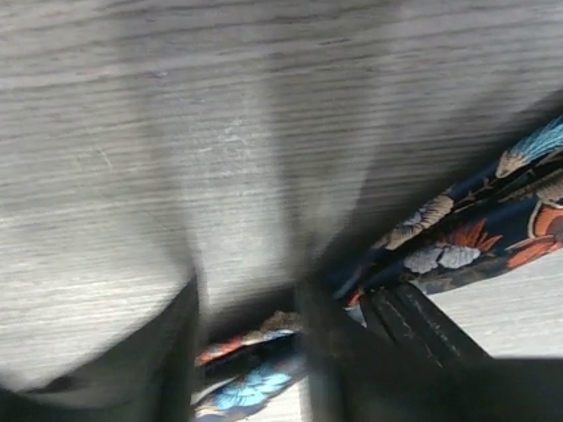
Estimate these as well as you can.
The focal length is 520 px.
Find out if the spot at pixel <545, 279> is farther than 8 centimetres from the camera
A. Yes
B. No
A
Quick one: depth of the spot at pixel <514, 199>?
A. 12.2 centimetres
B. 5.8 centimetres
A
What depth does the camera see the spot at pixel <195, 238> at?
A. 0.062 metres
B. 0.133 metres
B
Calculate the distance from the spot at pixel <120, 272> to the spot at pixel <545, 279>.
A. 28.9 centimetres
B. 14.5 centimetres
B
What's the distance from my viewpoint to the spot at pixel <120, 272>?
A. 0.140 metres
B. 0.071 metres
A
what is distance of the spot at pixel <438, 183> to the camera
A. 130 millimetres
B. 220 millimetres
A
